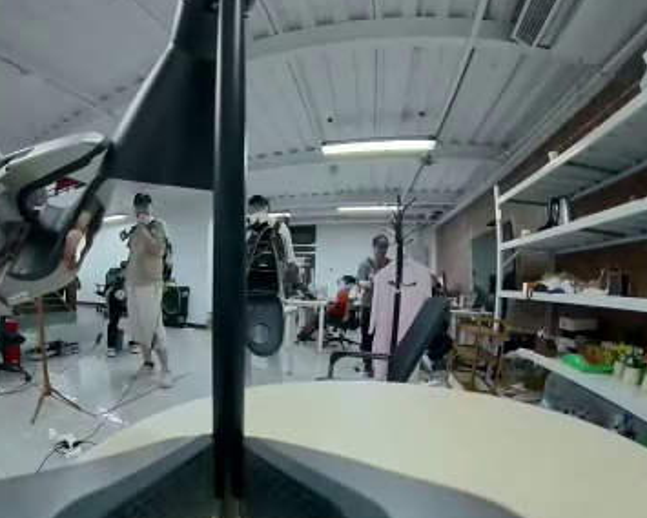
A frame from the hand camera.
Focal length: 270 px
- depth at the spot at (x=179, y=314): 4.3 metres.
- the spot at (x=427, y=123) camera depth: 3.2 metres.
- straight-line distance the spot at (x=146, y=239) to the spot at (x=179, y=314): 2.6 metres.
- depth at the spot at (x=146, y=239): 2.1 metres.
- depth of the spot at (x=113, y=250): 3.9 metres.
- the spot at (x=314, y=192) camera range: 5.0 metres.
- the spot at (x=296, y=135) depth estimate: 3.4 metres.
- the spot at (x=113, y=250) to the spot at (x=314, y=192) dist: 3.8 metres.
